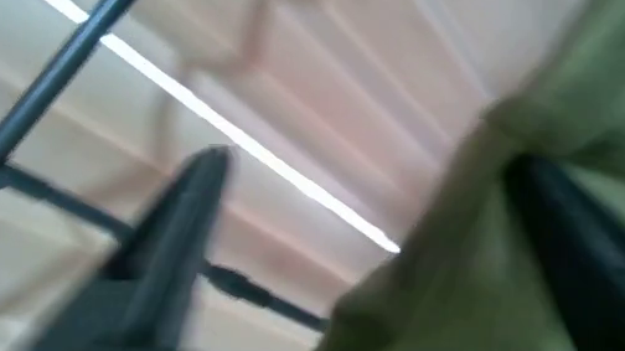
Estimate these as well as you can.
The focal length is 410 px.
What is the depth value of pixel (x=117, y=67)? 53.5 cm
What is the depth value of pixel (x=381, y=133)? 78.0 cm
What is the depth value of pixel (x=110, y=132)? 59.3 cm
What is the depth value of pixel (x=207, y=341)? 76.8 cm
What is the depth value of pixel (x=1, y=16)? 48.9 cm
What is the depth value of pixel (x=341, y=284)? 93.3 cm
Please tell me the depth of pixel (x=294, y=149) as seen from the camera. 69.4 cm
